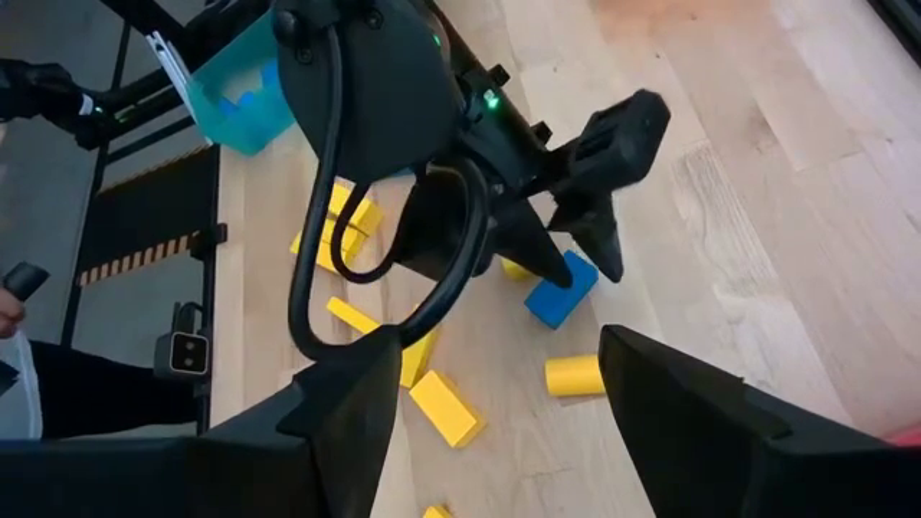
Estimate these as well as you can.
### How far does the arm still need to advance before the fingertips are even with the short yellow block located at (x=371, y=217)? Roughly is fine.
Only counting the approach direction, the short yellow block located at (x=371, y=217) is forward of the fingertip plane by 38 cm.

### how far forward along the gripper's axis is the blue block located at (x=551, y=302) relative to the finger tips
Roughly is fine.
The gripper's remaining advance to be level with the blue block located at (x=551, y=302) is 25 cm.

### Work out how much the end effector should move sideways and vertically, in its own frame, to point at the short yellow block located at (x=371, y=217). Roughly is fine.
The sideways and vertical offset from the gripper's axis to the short yellow block located at (x=371, y=217) is 11 cm left and 8 cm down.

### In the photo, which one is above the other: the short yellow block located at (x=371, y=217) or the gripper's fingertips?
The short yellow block located at (x=371, y=217) appears above the gripper's fingertips in the photo.

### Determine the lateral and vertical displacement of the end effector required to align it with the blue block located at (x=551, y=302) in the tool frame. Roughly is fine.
In the gripper's frame, pointing the fingers straight at the blue block located at (x=551, y=302) calls for a shift of 6 cm right and 11 cm down.

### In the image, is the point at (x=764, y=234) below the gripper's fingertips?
No.

